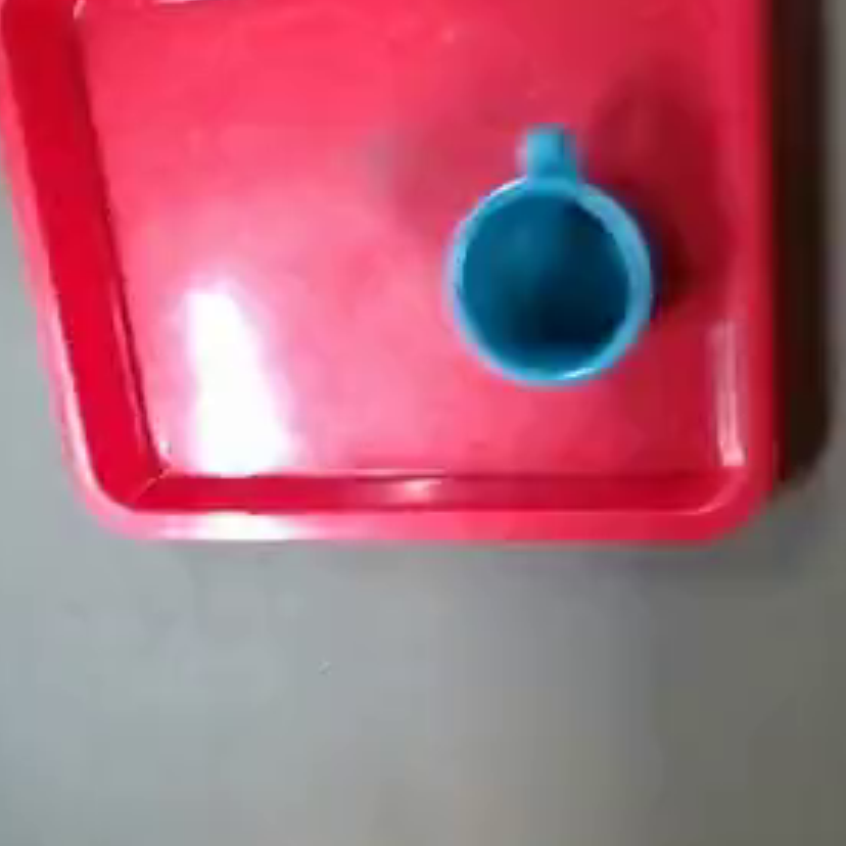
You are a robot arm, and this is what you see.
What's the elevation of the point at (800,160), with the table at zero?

0 mm.

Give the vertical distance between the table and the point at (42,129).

23 mm.

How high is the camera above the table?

498 mm.

